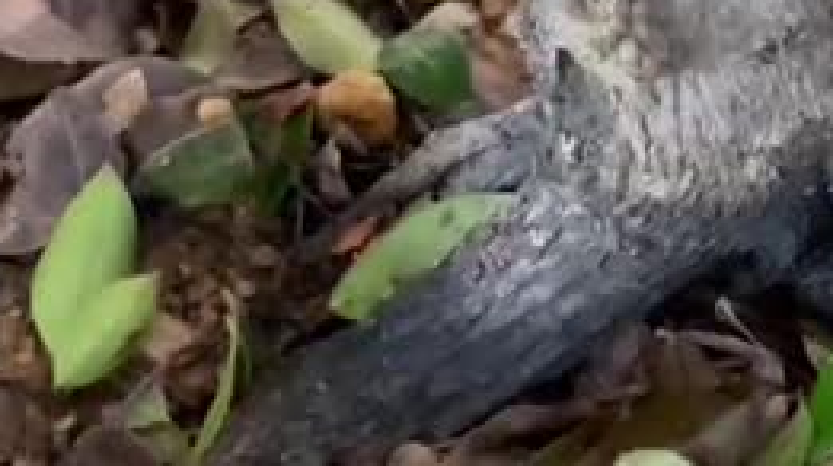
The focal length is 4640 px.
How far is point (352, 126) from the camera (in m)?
1.085
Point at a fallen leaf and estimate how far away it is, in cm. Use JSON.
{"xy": [413, 250], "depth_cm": 103.8}
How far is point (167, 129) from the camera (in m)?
1.070
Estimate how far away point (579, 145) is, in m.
0.997
